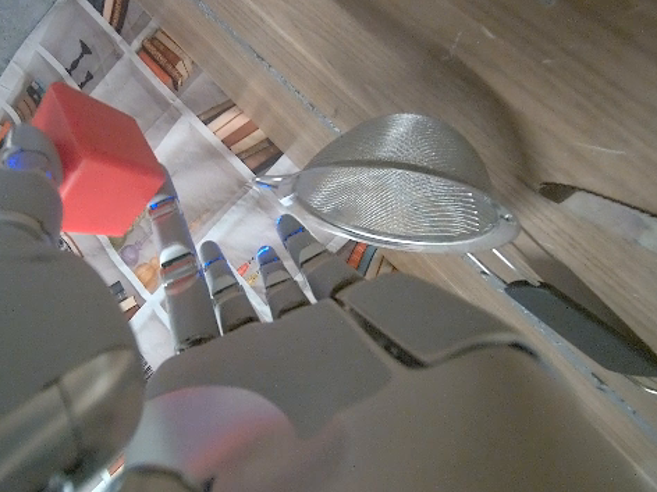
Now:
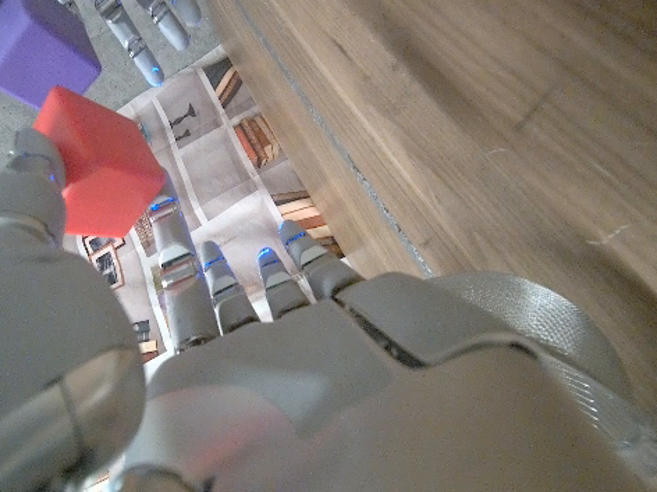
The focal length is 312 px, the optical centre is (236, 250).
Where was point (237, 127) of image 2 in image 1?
[140, 51]
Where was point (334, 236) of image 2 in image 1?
[269, 138]
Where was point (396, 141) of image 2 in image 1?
[280, 14]
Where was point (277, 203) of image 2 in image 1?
[206, 122]
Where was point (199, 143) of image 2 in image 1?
[106, 83]
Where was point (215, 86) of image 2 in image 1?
[100, 10]
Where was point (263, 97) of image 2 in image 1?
[156, 8]
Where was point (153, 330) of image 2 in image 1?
[128, 288]
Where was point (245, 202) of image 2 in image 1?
[174, 132]
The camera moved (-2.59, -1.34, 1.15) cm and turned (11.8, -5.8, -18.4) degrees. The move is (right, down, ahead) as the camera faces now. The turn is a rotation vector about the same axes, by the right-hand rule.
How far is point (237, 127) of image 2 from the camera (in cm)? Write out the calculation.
Match in image 1: (140, 51)
Lens distortion: small, but non-square pixels can throw off triangulation
Depth ≈ 77.0 cm
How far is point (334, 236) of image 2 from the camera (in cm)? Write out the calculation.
Match in image 1: (269, 138)
Lens distortion: small, but non-square pixels can throw off triangulation
Depth ≈ 60.0 cm
